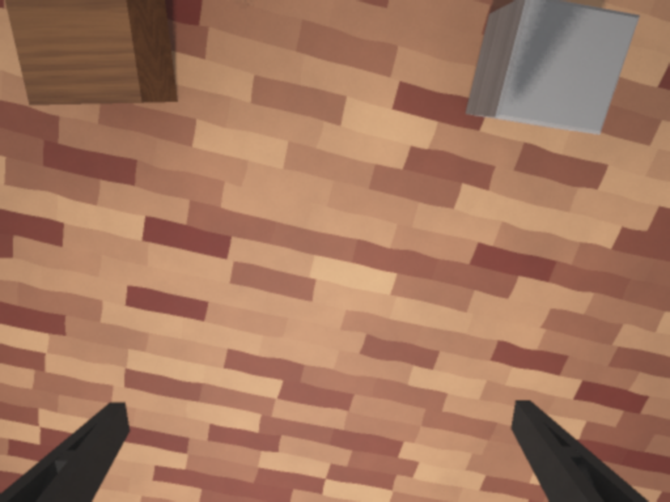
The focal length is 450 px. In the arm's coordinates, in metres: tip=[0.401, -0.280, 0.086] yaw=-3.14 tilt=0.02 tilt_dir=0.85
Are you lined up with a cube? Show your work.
Cube: pixel (93, 51)
Going straight down, the gripper lands at: (325, 247)
Offset right in the picture: about -0.090 m
Offset up in the picture: about 0.095 m
Picture right, in the arm's axes = (cos(yaw), sin(yaw)) = (cos(-3.14), sin(-3.14)) = (-1.000, -0.002)
Picture up, in the arm's axes = (-sin(yaw), cos(yaw)) = (0.002, -1.000)
Move = offset right * picture right + offset up * picture up = -0.090 * (-1.000, -0.002) + 0.095 * (0.002, -1.000) = (0.090, -0.095) m
New position = tip + move = (0.401, -0.280) + (0.090, -0.095) = (0.491, -0.375) m
Length of the move = sqrt(0.090^2 + (-0.095)^2) = 0.131 m
Lined up (within 0.02 m)? 0.131 >= 0.02, so no
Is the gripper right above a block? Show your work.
Block: pixel (551, 64)
Going straight down, the gripper lands at: (325, 247)
Offset right in the picture: about 0.089 m
Offset up in the picture: about 0.092 m
Picture right, in the arm's axes = (cos(yaw), sin(yaw)) = (cos(-3.14), sin(-3.14)) = (-1.000, -0.002)
Picture up, in the arm's axes = (-sin(yaw), cos(yaw)) = (0.002, -1.000)
Move = offset right * picture right + offset up * picture up = 0.089 * (-1.000, -0.002) + 0.092 * (0.002, -1.000) = (-0.089, -0.092) m
New position = tip + move = (0.401, -0.280) + (-0.089, -0.092) = (0.312, -0.372) m
Length of the move = sqrt((-0.089)^2 + (-0.092)^2) = 0.128 m
Lined up (within 0.02 m)? 0.128 >= 0.02, so no
